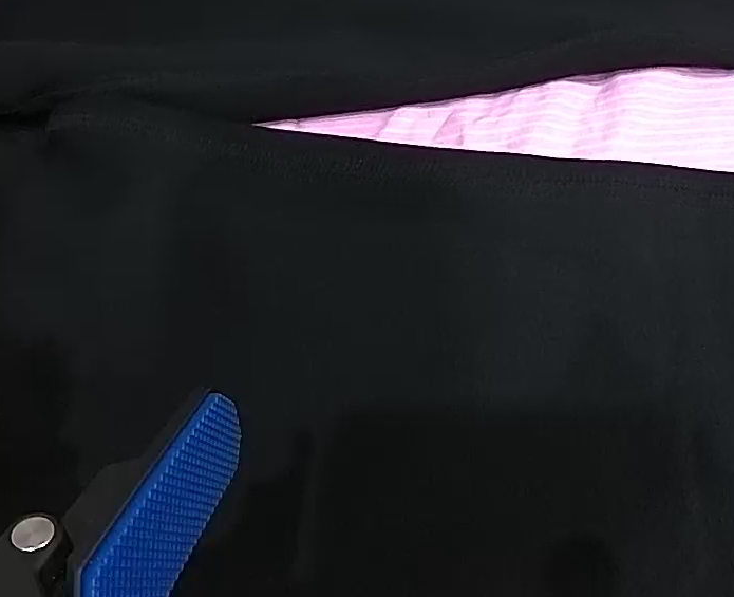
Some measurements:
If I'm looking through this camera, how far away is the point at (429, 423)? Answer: ~0.167 m
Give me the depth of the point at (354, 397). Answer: ~0.175 m
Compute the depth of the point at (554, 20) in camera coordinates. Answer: ~0.260 m
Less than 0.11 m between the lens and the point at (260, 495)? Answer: No
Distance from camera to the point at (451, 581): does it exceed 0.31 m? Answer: No
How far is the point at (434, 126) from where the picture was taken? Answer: ~0.246 m
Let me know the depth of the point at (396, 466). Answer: ~0.162 m
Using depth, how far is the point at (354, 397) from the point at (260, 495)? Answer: ~0.037 m
